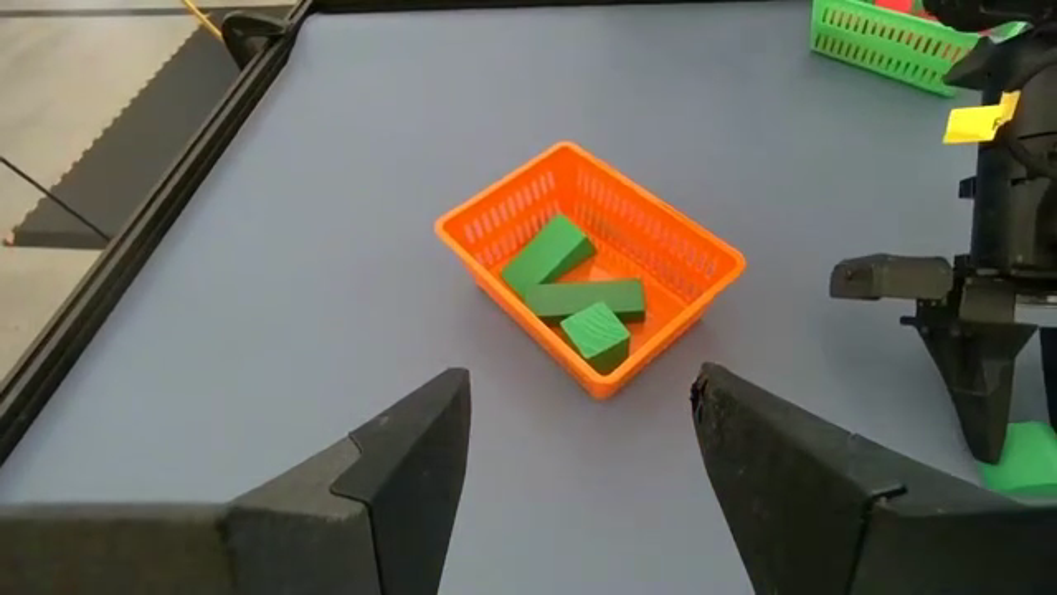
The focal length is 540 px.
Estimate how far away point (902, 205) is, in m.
0.377
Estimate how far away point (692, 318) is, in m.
0.302
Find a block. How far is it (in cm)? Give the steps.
Pixel: (559, 248)
Edges: (528, 242), (560, 274)
Size in pixels = sqrt((560 - 528)^2 + (274 - 242)^2) = 45 px
Physical size ≈ 3.2 cm
Depth = focal length * physical size / size in pixels = 540 * 3.2 / 45 = 38.4 cm
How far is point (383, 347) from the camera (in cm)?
35.3
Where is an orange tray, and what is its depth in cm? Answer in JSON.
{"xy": [658, 248], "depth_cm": 33.7}
